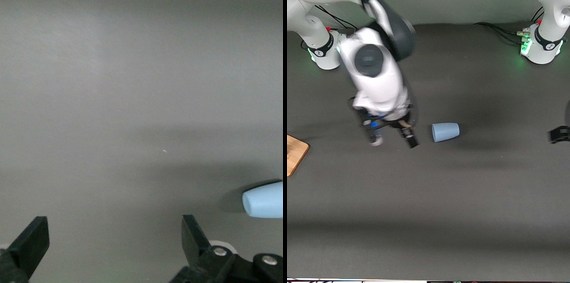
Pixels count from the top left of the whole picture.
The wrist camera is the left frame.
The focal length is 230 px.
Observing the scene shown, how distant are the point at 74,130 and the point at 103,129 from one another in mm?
63

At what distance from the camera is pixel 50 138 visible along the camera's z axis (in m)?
0.484

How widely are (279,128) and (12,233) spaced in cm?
66.1

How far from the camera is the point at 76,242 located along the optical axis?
548 mm

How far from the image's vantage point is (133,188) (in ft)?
1.708

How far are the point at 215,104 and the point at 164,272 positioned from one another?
434 mm

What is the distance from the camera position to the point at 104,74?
458 millimetres

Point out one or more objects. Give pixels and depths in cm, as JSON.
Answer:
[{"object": "cup", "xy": [276, 199], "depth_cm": 48.8}]

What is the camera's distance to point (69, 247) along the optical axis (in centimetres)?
55.0

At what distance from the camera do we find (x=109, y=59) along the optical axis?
0.452m

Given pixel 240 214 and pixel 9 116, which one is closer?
pixel 9 116

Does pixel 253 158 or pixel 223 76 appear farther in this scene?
pixel 253 158

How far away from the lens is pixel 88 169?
504mm

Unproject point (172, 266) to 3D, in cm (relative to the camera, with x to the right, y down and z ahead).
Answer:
(7.8, 31.6, 57.6)

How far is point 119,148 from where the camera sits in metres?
0.497

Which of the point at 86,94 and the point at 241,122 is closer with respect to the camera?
the point at 86,94

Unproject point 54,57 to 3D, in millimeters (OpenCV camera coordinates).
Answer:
(-174, -167, 445)

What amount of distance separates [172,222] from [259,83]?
0.361 metres
